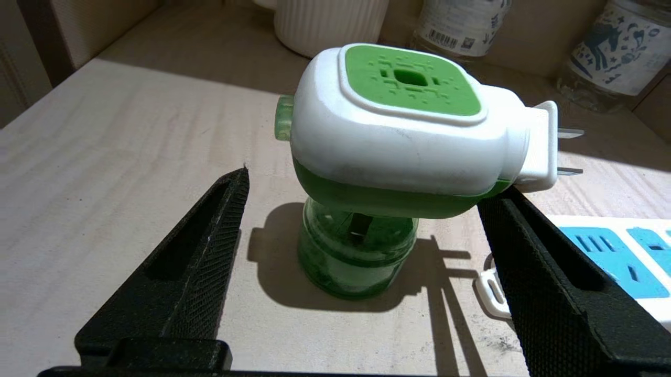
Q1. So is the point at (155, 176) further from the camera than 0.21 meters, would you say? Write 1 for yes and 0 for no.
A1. 0

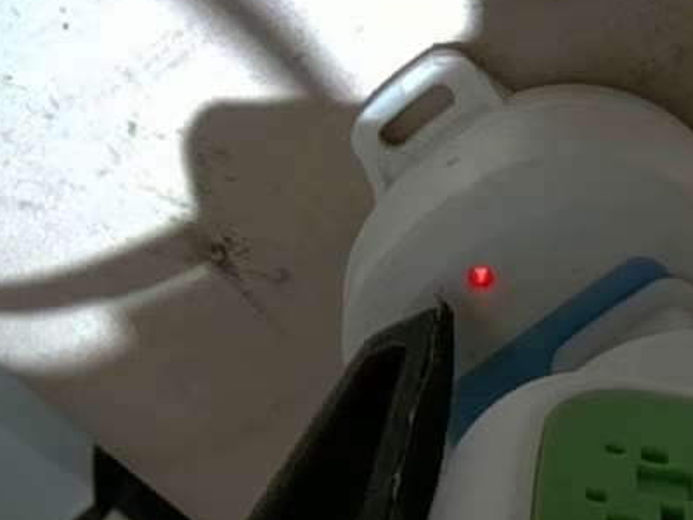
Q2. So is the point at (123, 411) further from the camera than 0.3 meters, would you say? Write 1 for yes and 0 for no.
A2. 0

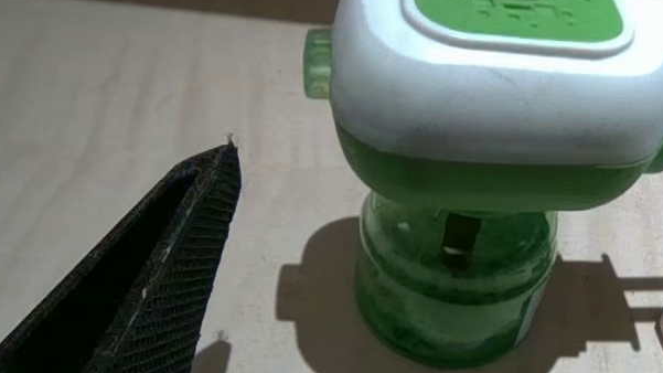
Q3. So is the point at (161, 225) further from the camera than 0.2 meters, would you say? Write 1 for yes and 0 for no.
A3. 0

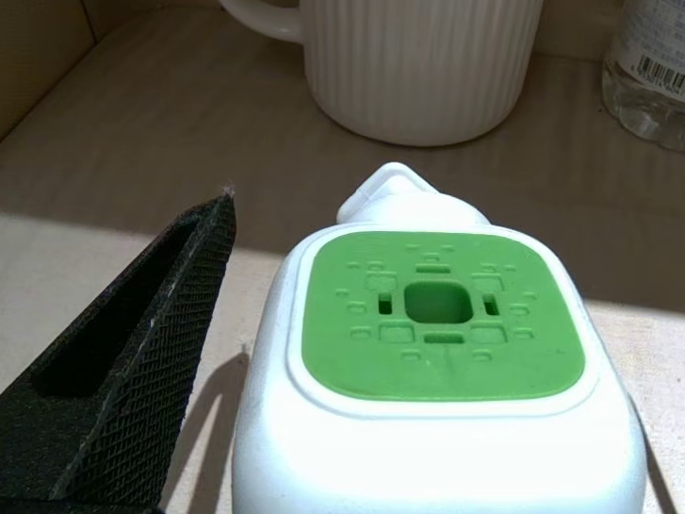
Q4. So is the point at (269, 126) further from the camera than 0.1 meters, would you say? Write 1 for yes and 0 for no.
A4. 1

